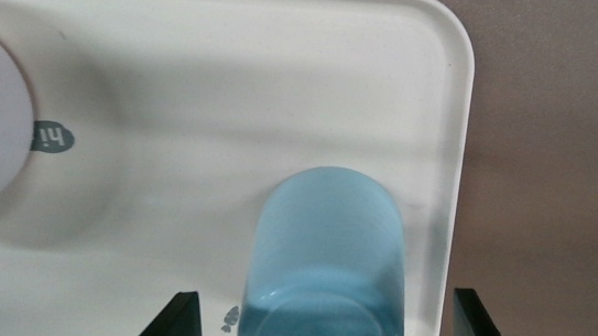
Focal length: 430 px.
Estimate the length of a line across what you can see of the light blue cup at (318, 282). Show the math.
Real size ≈ 5.4 cm
Opposite edges: (247, 282), (403, 282)
Apparent size = 403 − 247 = 156 px
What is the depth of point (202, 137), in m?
0.205
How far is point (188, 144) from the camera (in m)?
0.206
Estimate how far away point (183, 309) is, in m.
0.136
